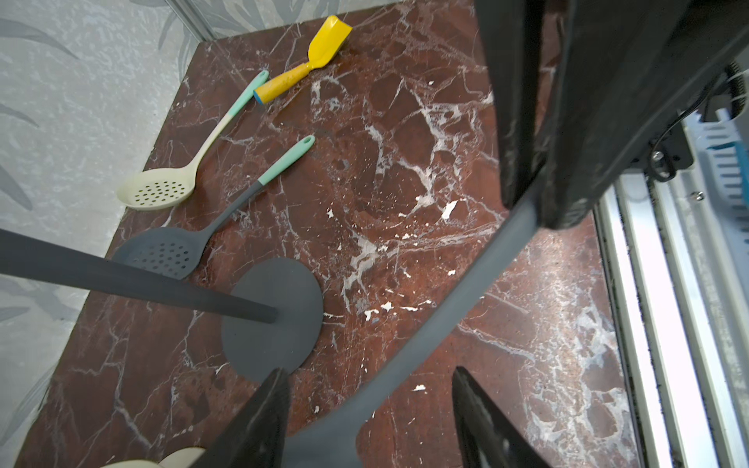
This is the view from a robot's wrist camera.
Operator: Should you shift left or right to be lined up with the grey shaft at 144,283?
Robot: I'd say left.
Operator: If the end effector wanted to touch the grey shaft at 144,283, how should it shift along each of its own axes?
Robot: The gripper should go 160 mm to the left, 25 mm down and 87 mm forward.
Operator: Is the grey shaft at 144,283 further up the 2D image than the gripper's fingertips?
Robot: Yes.
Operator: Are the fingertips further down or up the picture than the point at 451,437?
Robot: In the picture, the fingertips appear further up.
